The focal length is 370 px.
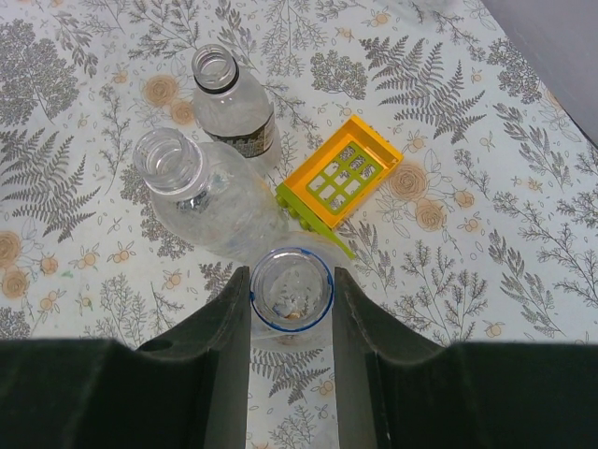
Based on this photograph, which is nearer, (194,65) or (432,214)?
(194,65)

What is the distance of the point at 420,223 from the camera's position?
35.9cm

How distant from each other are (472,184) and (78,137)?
0.424m

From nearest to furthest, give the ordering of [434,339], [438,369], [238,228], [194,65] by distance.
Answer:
[438,369] < [238,228] < [194,65] < [434,339]

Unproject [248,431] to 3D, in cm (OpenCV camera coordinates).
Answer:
(-1.4, 5.4, 9.7)

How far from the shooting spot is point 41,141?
1.333 feet

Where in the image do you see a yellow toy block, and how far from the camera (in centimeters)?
(341, 172), 37.4 centimeters

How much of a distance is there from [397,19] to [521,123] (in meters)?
0.177

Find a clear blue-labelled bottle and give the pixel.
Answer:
(291, 291)

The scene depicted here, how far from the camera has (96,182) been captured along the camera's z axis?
1.282ft

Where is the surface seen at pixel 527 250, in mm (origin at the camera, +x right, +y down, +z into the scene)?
(217, 21, 347)

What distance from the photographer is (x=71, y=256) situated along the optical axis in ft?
1.231

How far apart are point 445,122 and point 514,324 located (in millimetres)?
208

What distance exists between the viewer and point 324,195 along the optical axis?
37.0 cm

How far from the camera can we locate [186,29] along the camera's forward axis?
425 millimetres

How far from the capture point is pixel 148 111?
15.94 inches

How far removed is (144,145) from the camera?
0.561 feet

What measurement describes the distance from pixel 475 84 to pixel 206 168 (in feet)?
1.101

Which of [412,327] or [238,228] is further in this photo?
[412,327]
